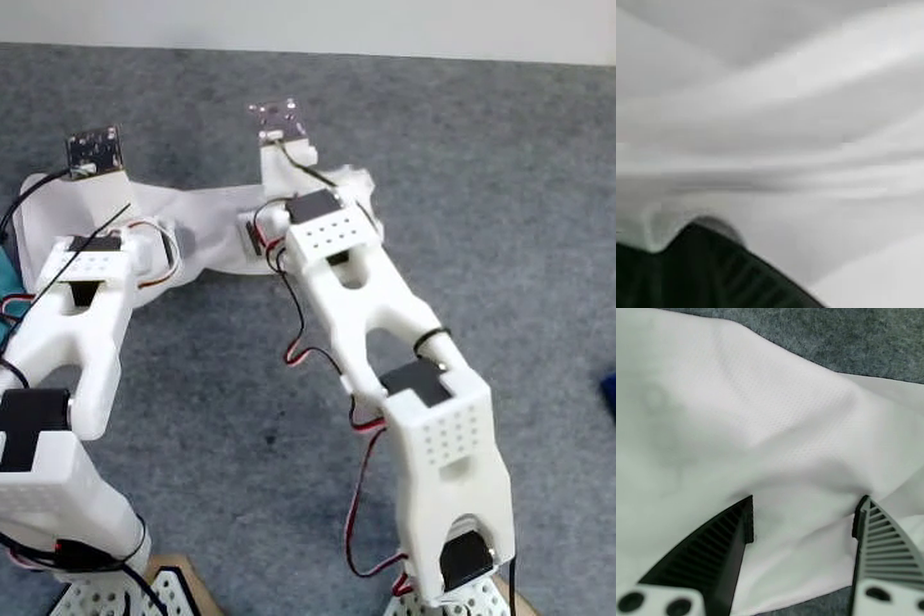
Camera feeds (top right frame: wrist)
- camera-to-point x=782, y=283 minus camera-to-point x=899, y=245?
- about -0.027 m
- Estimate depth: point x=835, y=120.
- about 0.134 m
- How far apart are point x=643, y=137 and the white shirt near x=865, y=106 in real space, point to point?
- about 0.047 m
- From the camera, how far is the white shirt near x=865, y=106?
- about 0.134 m
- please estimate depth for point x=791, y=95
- about 0.135 m
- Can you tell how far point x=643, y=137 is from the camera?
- about 0.134 m
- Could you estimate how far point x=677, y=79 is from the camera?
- about 0.135 m
